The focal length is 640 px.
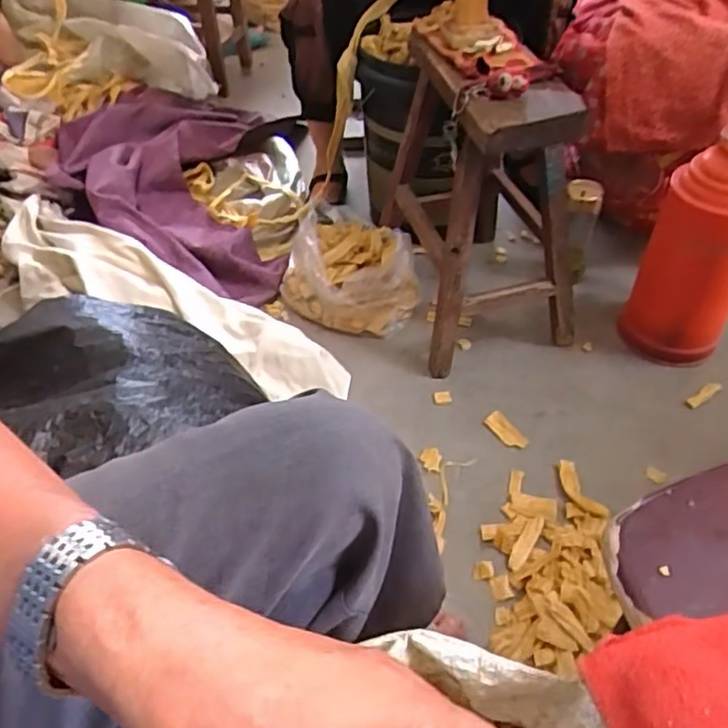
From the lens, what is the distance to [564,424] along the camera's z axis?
99.3 centimetres

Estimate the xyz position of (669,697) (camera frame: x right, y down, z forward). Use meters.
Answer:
(0.152, 0.166, 0.316)

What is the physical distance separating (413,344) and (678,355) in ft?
1.463

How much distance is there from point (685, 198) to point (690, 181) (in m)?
0.026

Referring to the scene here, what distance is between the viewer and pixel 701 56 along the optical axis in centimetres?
104.9

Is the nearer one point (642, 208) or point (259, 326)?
point (259, 326)

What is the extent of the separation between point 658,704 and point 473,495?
1.959 feet

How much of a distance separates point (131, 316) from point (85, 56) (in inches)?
49.82

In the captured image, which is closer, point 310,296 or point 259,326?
point 259,326

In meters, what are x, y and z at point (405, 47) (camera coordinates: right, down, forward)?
(0.076, -0.570, 1.143)

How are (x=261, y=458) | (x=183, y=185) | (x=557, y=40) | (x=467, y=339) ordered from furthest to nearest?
(x=183, y=185), (x=557, y=40), (x=467, y=339), (x=261, y=458)

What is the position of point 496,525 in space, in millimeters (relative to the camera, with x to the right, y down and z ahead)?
(182, 221, 871)

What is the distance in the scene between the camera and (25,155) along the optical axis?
4.947 ft

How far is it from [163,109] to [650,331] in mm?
1277

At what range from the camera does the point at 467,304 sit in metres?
1.025

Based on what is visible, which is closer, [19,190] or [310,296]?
[310,296]

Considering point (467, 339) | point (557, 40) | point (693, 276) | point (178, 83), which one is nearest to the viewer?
point (693, 276)

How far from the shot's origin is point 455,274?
97.0 cm

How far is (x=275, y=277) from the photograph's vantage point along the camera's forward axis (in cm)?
124.8

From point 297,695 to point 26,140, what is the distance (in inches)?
66.08

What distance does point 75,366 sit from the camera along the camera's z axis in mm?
748

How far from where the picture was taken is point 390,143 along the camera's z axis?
4.006 ft

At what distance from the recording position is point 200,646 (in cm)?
18.7
